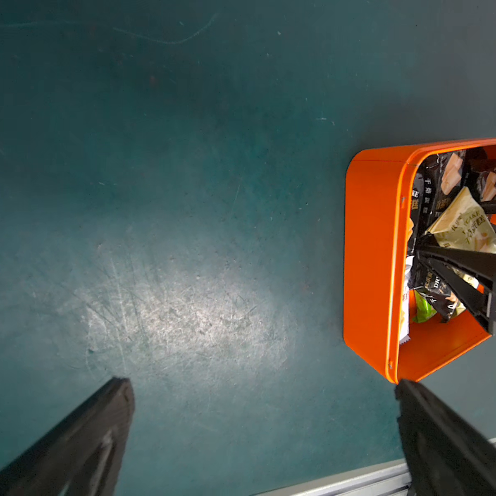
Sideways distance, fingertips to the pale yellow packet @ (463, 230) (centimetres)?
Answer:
Right: 17.0cm
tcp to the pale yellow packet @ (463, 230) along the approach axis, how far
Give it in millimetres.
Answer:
155mm
